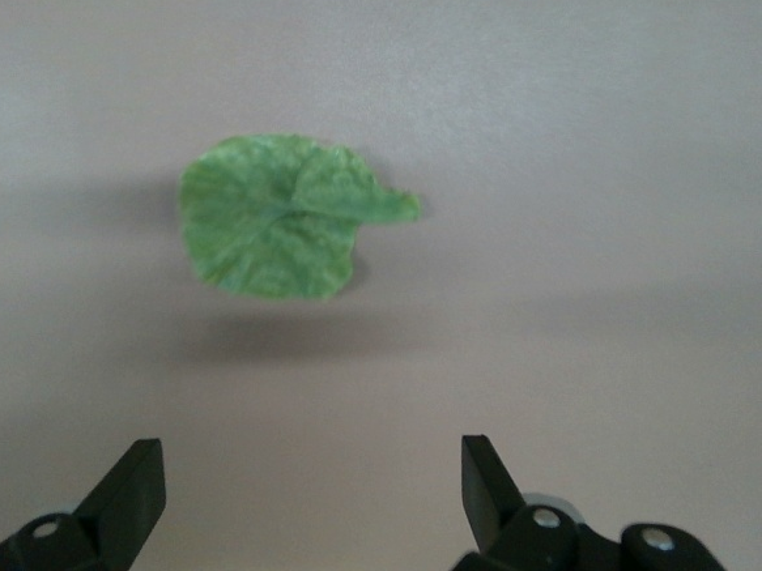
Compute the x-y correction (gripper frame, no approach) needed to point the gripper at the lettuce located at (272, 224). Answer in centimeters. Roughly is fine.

It's 4cm to the left and 6cm up in the gripper's frame.

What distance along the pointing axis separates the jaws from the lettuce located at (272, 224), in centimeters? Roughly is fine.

About 17cm.

